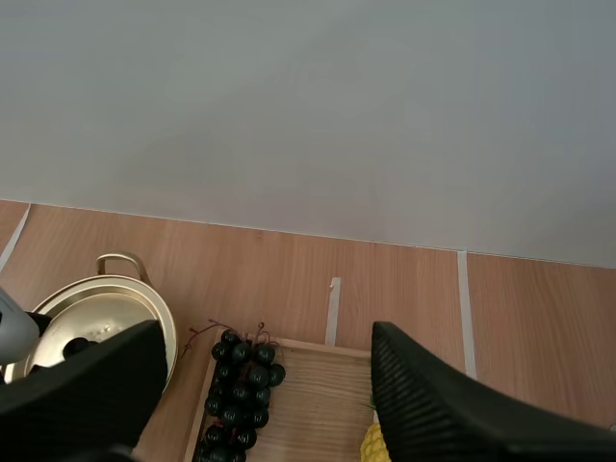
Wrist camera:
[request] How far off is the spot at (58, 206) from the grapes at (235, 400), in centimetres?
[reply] Around 40.8 centimetres.
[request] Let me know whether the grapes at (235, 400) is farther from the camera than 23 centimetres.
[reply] Yes.
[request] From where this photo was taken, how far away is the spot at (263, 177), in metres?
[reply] Around 0.413 metres.
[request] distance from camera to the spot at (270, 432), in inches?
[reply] Around 15.4 inches.
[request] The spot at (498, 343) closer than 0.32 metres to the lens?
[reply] No.
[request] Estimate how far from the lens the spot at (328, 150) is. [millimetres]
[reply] Around 358 millimetres.
